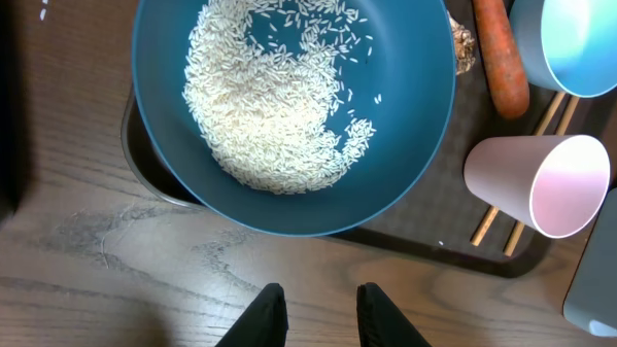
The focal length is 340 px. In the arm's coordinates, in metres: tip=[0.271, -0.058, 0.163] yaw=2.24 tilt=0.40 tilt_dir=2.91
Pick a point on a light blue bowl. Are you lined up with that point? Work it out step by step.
Light blue bowl: pixel (581, 33)
Spot straight below the gripper: (252, 183)
Error right in the picture ≈ 0.300 m
Error up in the picture ≈ 0.125 m
Picture right, in the arm's axes = (cos(yaw), sin(yaw)) = (cos(2.24), sin(2.24)) = (-0.620, 0.784)
Picture up, in the arm's axes = (-sin(yaw), cos(yaw)) = (-0.784, -0.620)
Move = error right × picture right + error up × picture up = 0.300 × (-0.620, 0.784) + 0.125 × (-0.784, -0.620) = (-0.284, 0.158) m
Goal = tip + move = (0.271, -0.058) + (-0.284, 0.158) = (-0.013, 0.100) m
Distance to move = √((-0.284)² + 0.158²) = 0.325 m
Lined up (within 0.02 m)? 0.325 ≥ 0.02, so no
